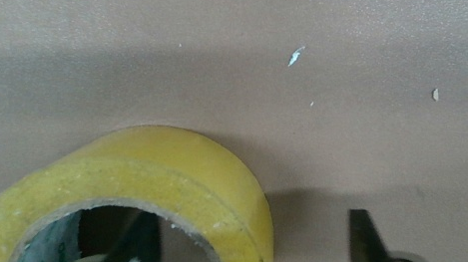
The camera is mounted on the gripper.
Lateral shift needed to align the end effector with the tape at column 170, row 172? Left 2.5cm
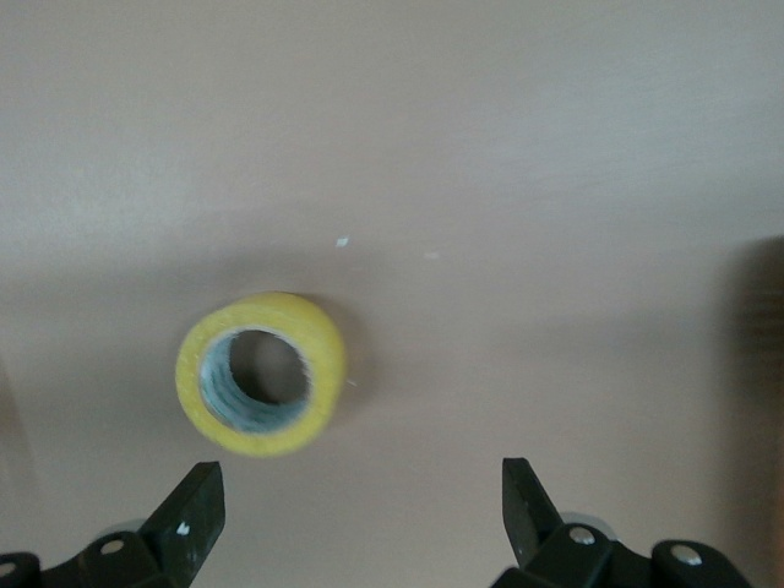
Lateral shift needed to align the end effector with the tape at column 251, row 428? Left 8.5cm
